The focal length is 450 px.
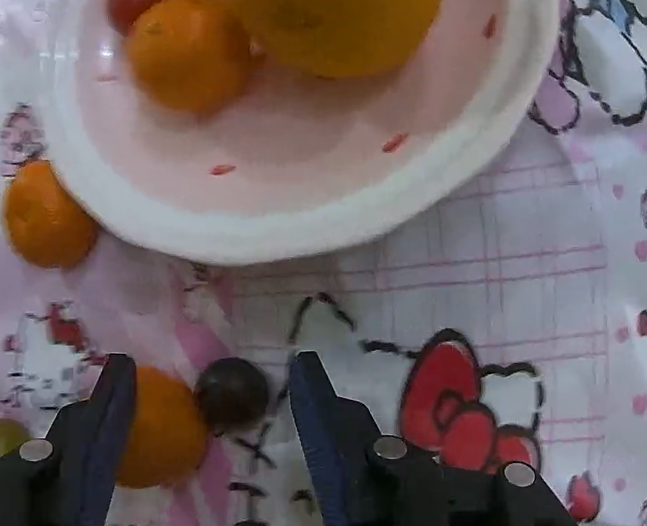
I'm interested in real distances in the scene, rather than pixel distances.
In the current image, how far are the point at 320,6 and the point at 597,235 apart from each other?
0.09 metres

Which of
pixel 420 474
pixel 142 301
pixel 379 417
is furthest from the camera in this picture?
pixel 142 301

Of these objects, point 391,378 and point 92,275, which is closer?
point 391,378

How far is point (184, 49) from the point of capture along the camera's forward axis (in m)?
0.12

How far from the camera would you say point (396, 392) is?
0.13 metres

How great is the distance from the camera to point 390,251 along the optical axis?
129 mm

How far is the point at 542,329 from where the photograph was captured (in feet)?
0.37

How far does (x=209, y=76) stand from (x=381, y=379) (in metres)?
0.11

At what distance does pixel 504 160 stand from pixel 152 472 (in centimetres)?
13.8

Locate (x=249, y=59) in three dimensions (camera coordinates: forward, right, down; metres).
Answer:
(0.138, -0.022, -0.068)

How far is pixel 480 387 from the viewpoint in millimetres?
119

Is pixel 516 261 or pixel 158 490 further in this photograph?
pixel 158 490

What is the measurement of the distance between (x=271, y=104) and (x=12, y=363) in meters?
0.17

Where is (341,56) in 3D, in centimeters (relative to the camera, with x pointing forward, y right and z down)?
(11.1, 0.7, -5.4)

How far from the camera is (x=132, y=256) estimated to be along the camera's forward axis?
0.16m

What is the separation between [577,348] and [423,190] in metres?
0.06

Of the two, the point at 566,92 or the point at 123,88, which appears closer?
the point at 566,92

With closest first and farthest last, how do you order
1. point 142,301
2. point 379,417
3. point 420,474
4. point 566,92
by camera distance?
1. point 420,474
2. point 566,92
3. point 379,417
4. point 142,301

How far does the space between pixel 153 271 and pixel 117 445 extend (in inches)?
3.29

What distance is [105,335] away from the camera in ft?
0.53

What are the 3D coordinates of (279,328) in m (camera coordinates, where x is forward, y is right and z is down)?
(0.141, -0.014, 0.021)

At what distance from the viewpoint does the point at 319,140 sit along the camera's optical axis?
5.40 inches

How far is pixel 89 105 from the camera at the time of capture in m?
0.15
